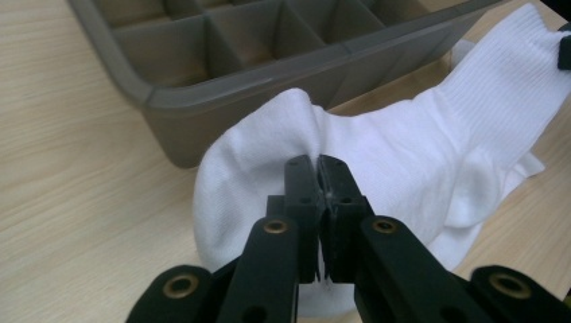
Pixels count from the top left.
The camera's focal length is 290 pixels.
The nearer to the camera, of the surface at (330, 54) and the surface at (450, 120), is the surface at (330, 54).
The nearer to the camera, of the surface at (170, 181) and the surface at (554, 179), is the surface at (170, 181).
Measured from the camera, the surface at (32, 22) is 20.6 cm away.
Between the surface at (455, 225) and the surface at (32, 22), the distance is 32.6 cm.
